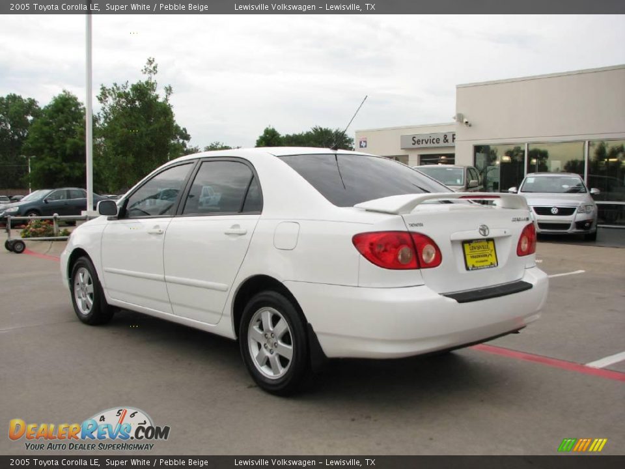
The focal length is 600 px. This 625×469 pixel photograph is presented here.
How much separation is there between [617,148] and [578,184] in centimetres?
457

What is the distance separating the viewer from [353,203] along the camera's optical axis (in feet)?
12.6

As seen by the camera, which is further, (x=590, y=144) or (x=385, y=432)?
(x=590, y=144)

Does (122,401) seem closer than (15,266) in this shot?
Yes

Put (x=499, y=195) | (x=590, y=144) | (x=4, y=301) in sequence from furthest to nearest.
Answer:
(x=590, y=144), (x=4, y=301), (x=499, y=195)

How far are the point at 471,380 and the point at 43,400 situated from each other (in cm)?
289

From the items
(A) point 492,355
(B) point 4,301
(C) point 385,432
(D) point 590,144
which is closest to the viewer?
(C) point 385,432

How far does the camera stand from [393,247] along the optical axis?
3367 mm

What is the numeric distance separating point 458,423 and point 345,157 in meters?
2.12

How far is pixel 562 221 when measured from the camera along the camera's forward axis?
13.7m

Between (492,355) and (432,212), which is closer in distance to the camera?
(432,212)

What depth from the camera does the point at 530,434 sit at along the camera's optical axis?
3303 mm

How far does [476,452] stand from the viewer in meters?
3.08

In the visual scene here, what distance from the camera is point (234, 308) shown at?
4152 millimetres

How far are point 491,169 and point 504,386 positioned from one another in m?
17.6

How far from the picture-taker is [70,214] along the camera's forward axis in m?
23.6

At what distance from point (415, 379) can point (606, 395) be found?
1240 mm

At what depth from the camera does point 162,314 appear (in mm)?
4910

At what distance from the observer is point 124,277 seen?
17.4 feet

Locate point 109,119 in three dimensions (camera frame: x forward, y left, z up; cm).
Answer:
(2183, 740, 419)

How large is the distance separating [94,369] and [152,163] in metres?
18.2

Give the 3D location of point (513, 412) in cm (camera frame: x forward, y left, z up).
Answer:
(363, -122, -108)

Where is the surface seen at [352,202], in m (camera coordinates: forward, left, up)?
(3.85, -0.26, 0.21)
